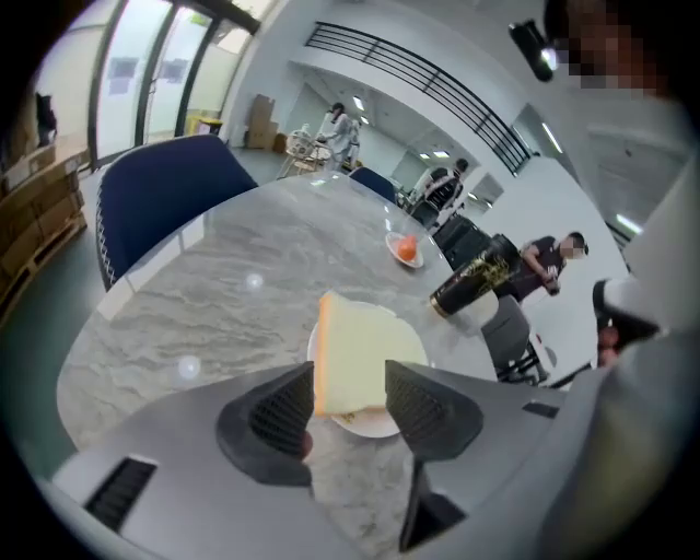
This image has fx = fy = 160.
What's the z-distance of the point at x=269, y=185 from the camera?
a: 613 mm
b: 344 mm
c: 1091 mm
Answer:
b
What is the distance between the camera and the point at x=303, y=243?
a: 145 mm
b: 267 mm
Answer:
b
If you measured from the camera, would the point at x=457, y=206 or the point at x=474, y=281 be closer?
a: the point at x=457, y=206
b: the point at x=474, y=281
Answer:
b
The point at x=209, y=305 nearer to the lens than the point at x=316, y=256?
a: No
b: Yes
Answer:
b
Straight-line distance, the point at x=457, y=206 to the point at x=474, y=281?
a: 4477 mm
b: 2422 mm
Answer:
a
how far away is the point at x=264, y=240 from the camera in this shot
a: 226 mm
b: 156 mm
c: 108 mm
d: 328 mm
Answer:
a
